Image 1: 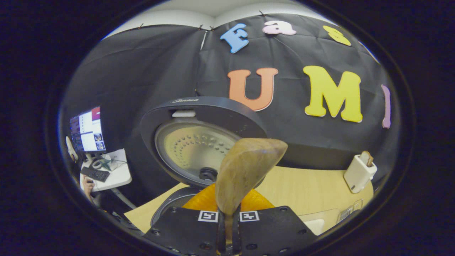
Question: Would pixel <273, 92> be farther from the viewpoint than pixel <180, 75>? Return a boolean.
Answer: false

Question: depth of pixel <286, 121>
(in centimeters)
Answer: approx. 58.4 centimetres

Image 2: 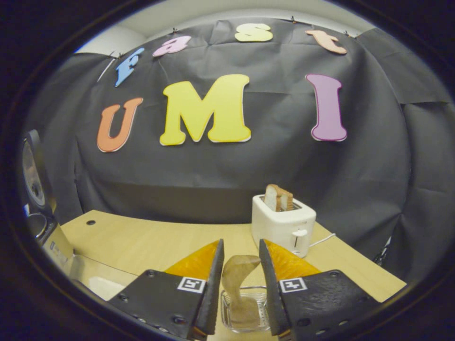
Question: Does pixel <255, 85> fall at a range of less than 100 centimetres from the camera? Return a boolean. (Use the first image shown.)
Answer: true

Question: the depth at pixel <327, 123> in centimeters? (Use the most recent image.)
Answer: approx. 45.7 centimetres

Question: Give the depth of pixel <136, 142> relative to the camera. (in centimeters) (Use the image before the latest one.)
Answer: approx. 63.5 centimetres

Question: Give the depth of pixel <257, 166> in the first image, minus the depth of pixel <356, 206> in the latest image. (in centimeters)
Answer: -38.8 centimetres

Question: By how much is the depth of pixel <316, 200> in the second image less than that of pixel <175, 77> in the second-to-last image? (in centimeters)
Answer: 18.4 centimetres

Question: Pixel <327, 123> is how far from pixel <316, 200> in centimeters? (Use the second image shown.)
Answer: approx. 33.6 centimetres

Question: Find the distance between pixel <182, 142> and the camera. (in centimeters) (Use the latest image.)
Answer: approx. 57.3 centimetres

